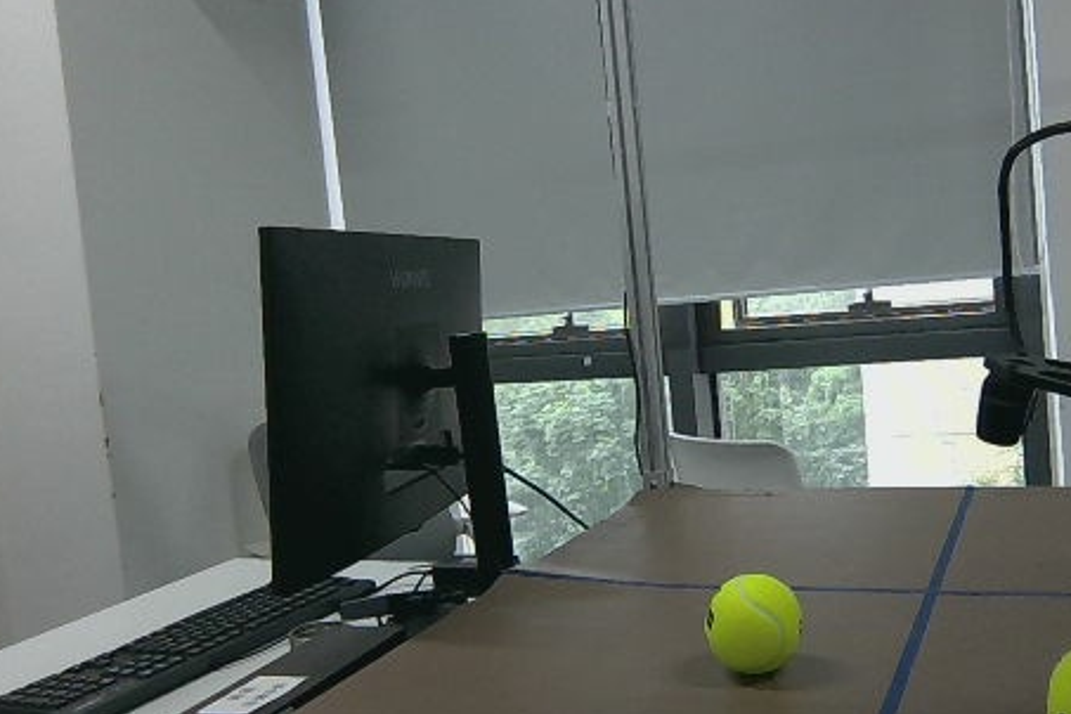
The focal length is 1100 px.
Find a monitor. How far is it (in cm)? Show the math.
Location: (384, 433)
Edges: (381, 236), (391, 543)
Size in the image = √((391 - 381)² + (543 - 236)²) = 307 px
Physical size ≈ 31.2 cm
Distance = focal length · physical size / size in the image = 1100 · 31.2 / 307 = 111.8 cm
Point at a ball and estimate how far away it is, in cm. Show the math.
Location: (755, 611)
Edges: (753, 575), (753, 674)
Size in the image = 674 - 575 = 99 px
Physical size ≈ 6.6 cm
Distance = focal length · physical size / size in the image = 1100 · 6.6 / 99 = 73.3 cm
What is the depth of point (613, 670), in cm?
78.8
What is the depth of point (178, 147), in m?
2.29
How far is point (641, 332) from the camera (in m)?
1.36
